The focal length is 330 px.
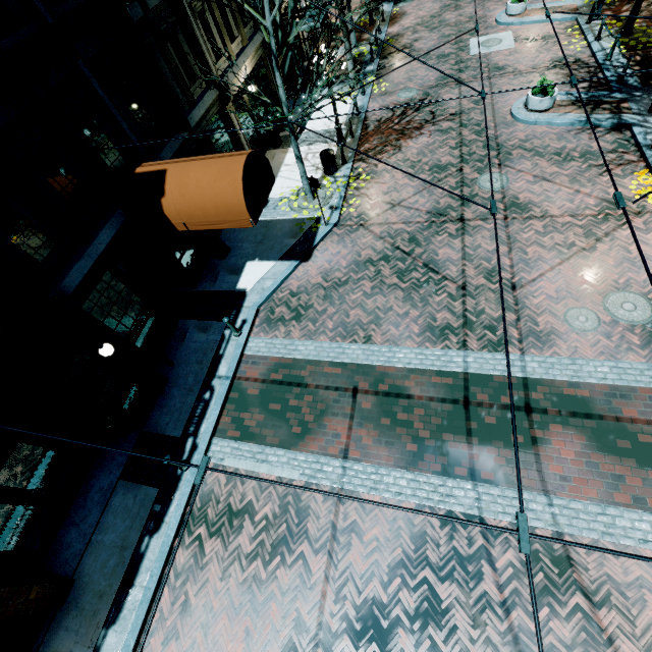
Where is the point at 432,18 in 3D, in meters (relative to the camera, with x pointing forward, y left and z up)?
(20.72, -6.77, 19.52)

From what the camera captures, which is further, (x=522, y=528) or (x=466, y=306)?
(x=466, y=306)

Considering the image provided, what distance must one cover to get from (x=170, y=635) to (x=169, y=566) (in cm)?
613

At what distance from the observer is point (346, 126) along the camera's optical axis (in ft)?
51.4

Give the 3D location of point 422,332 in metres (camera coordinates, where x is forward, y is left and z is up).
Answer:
(9.05, -2.67, -0.18)

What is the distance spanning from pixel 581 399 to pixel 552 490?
215cm

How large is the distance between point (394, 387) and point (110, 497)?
7.82m

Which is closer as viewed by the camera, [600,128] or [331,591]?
[331,591]

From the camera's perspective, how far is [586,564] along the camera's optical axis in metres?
5.84

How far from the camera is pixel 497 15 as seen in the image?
18.5 metres

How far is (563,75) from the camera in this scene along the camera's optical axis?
1412 centimetres

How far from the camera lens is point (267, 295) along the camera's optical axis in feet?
35.8

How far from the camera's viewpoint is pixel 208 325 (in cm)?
1080

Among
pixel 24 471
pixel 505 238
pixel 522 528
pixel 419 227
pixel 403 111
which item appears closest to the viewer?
pixel 522 528

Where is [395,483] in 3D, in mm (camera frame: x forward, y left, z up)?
(7215, -1544, -3483)

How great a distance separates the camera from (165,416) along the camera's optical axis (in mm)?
9305

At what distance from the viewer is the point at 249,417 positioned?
8852 millimetres

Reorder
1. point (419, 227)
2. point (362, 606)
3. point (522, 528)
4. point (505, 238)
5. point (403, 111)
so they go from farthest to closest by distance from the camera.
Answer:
point (403, 111), point (419, 227), point (505, 238), point (362, 606), point (522, 528)

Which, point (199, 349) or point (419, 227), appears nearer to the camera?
point (199, 349)

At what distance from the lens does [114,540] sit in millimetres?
7781

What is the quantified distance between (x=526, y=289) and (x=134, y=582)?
12.0 meters

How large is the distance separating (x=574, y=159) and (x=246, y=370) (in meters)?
13.2

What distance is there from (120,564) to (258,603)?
343 centimetres
